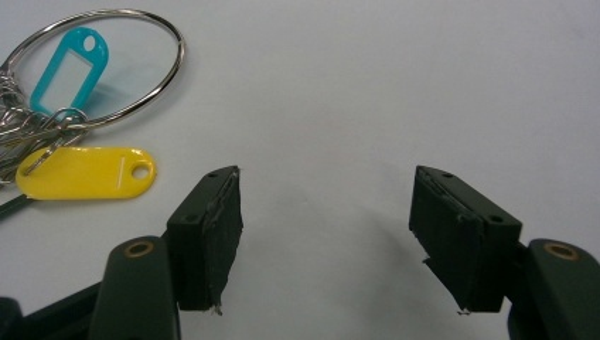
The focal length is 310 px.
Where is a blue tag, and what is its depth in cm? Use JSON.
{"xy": [78, 63], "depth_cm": 14.7}
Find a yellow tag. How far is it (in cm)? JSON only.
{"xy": [84, 173], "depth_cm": 12.0}
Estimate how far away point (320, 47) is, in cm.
17.0
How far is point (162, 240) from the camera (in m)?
0.07
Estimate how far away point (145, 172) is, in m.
0.13
